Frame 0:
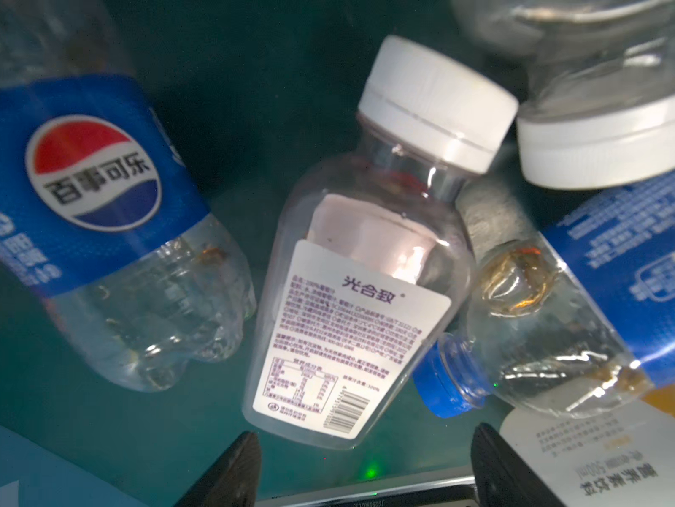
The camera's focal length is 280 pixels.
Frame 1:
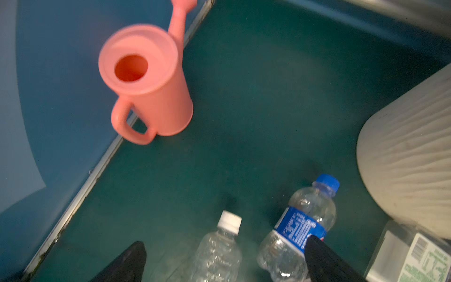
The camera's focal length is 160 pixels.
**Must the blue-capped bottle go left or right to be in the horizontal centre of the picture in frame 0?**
right

